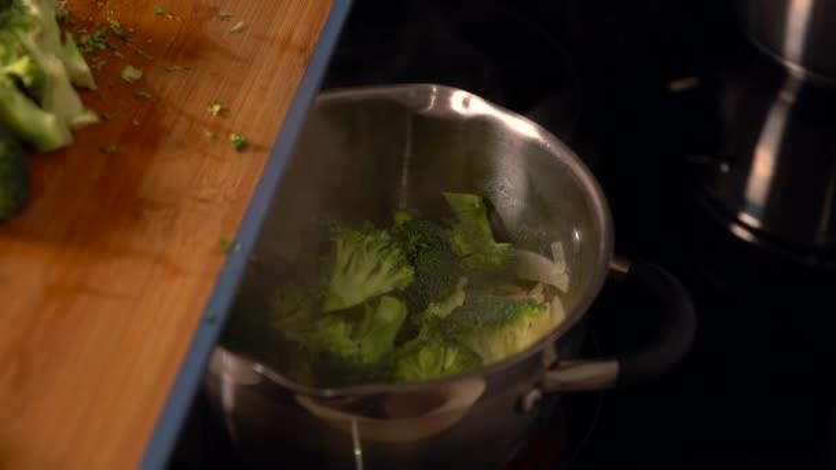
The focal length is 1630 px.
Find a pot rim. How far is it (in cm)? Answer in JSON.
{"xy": [557, 153], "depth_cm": 77.4}
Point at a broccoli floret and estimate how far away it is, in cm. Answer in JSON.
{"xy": [497, 325], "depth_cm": 75.1}
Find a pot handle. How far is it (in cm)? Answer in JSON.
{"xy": [640, 359], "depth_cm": 72.0}
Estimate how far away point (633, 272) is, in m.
0.77
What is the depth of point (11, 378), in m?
0.62
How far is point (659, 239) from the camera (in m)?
0.99
